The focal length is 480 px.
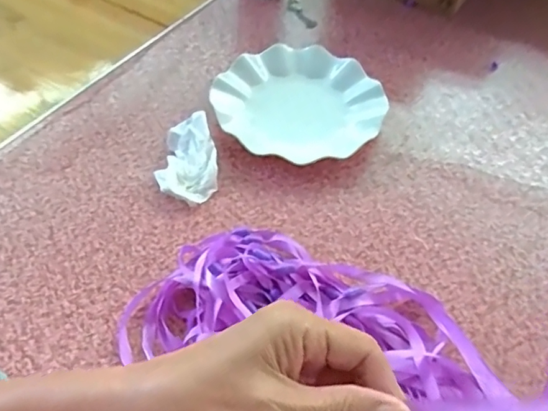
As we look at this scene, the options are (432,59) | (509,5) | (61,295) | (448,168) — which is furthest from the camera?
(509,5)

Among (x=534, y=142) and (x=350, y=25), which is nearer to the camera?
(x=534, y=142)

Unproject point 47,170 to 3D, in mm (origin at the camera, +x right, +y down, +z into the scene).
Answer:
(-226, -35, 482)

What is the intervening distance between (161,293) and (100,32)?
0.448m

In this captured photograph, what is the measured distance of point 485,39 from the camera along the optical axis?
2.120 feet

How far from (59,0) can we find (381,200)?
560 mm

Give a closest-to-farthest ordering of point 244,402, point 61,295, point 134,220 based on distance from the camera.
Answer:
1. point 244,402
2. point 61,295
3. point 134,220

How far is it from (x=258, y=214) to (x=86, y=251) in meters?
0.159

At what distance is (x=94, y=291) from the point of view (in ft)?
1.328

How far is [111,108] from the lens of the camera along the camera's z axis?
1.758 ft

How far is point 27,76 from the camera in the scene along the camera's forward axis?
631mm

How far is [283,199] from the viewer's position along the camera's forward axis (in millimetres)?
473

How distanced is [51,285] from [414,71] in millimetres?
474

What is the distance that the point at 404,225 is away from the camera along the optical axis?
461 mm

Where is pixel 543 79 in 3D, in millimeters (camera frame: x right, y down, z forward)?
(335, -156, 598)

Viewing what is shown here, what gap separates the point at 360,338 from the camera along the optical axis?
0.232 meters

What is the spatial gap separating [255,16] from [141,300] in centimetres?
43.8

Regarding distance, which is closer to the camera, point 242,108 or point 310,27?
point 242,108

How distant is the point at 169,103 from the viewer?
550 mm

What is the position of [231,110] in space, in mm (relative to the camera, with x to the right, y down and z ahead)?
(-46, -102, 520)

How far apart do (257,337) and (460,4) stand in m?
0.618

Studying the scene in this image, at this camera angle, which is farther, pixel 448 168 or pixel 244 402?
pixel 448 168

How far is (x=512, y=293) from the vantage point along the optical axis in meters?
0.423
